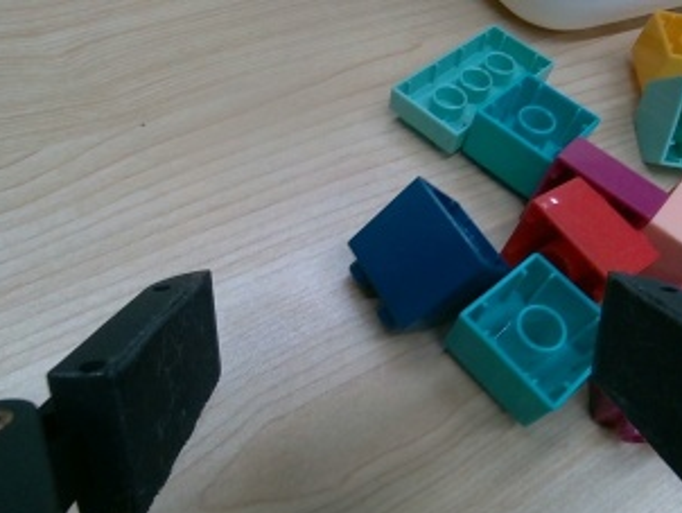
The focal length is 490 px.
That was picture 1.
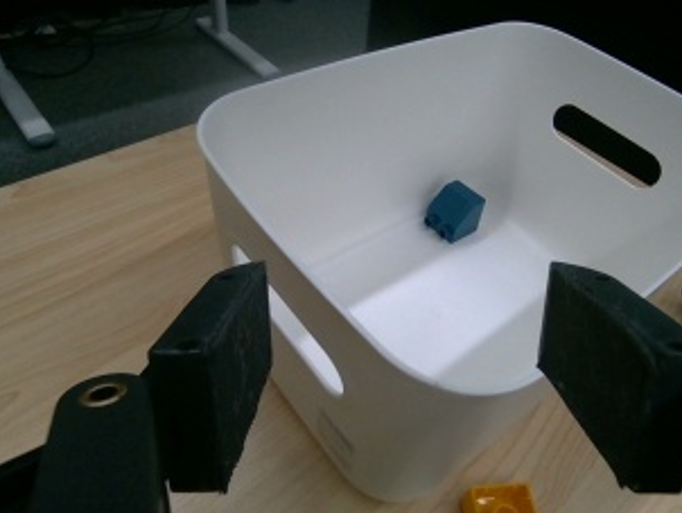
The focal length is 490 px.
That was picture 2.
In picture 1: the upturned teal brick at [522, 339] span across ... 1.5 inches
